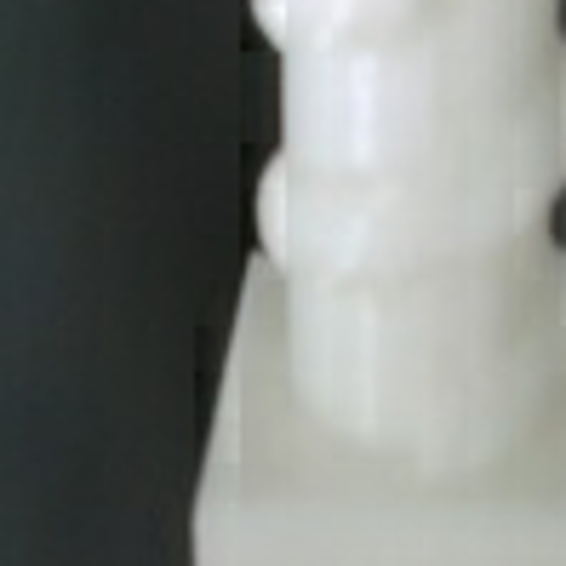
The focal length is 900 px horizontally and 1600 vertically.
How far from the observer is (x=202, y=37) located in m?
0.125

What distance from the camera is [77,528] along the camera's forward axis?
5.36 inches

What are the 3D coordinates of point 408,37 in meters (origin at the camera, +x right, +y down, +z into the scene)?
(0.009, -0.010, 0.064)

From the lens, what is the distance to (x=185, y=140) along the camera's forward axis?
0.127 metres

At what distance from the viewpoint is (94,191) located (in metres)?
0.129

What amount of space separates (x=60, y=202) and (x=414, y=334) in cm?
7.6

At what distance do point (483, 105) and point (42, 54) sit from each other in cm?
7.8

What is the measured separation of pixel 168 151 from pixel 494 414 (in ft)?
0.231

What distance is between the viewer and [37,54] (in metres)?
0.126

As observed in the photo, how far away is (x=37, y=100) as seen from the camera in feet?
0.417

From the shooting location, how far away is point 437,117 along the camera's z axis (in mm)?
64

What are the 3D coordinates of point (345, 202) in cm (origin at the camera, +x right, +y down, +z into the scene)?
(0.5, -0.3, 6.7)

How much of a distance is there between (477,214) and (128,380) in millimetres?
77

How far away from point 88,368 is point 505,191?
8.1 centimetres

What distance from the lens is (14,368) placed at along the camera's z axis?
13.3 centimetres

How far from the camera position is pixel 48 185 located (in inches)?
5.07

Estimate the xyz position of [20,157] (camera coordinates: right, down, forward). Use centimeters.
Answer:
(-3.6, -1.0, 12.8)
